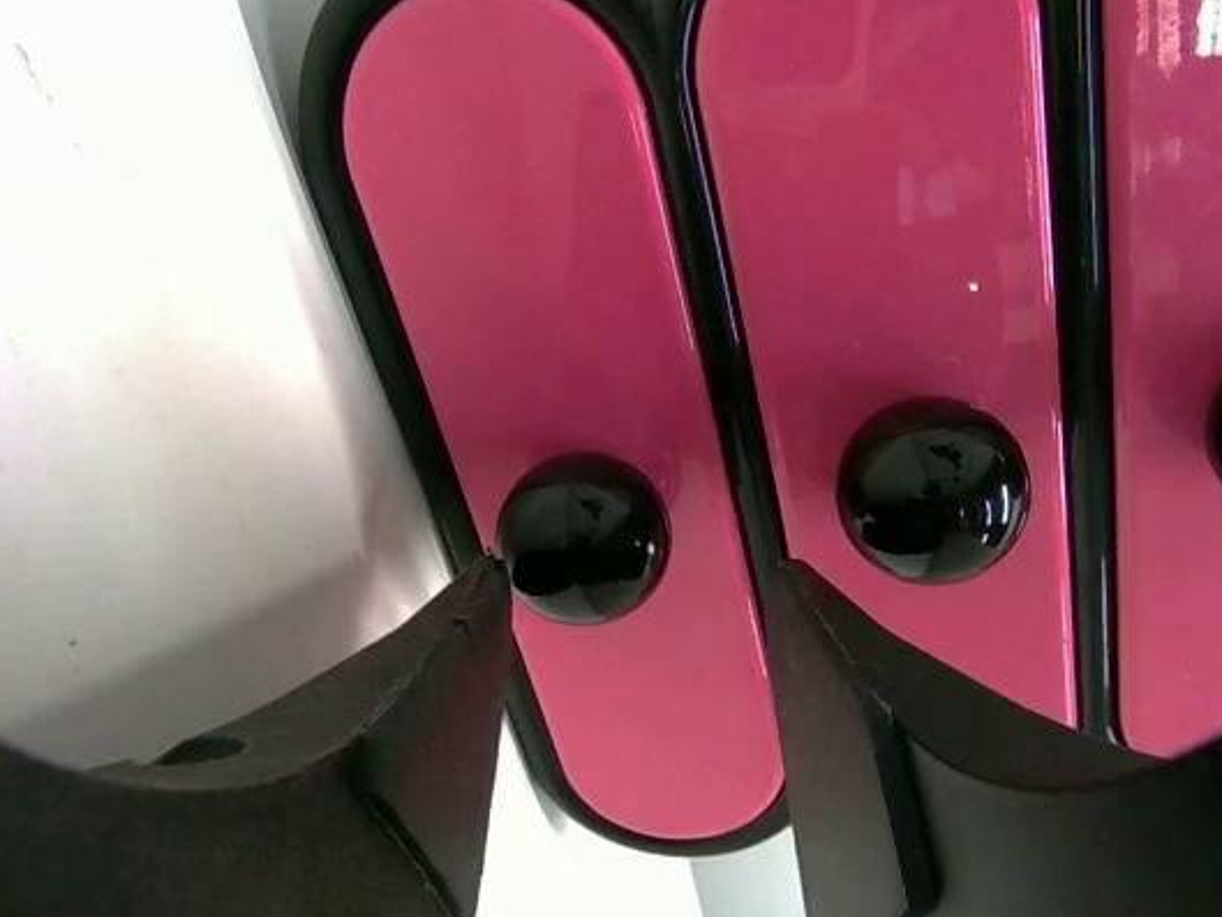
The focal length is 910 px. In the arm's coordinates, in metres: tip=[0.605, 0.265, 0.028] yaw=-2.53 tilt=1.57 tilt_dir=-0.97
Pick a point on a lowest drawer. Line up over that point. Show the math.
Lowest drawer: pixel (500, 255)
Going straight down, the gripper lands at: (637, 582)
Error right in the image ~ -0.036 m
Error up in the image ~ 0.045 m
Image right, in the arm's axes = (cos(yaw), sin(yaw)) = (cos(-2.53), sin(-2.53)) = (-0.819, -0.574)
Image up, in the arm's axes = (-sin(yaw), cos(yaw)) = (0.574, -0.819)
Move = error right * image right + error up * image up = -0.036 * (-0.819, -0.574) + 0.045 * (0.574, -0.819) = (0.055, -0.016) m
Goal = tip + move = (0.605, 0.265) + (0.055, -0.016) = (0.660, 0.249) m
Length of the move = sqrt(0.055**2 + (-0.016)**2) = 0.057 m
Lined up before the move (within 0.02 m)? 0.057 >= 0.02, so no
